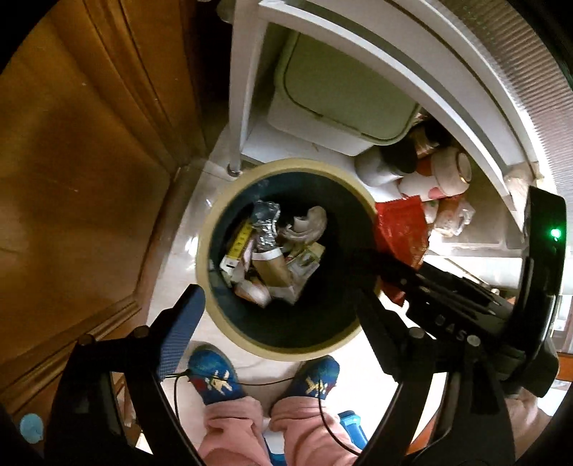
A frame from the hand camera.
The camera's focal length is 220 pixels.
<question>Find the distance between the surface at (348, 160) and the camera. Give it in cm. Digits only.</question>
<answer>40.4</answer>
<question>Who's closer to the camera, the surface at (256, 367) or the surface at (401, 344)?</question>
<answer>surface at (401, 344)</answer>
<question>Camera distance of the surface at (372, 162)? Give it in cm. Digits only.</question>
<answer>35.2</answer>
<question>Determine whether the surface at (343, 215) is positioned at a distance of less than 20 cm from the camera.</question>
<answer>no</answer>
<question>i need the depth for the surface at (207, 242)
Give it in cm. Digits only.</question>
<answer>21.9</answer>
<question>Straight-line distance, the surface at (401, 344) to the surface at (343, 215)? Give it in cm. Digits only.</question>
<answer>27.5</answer>
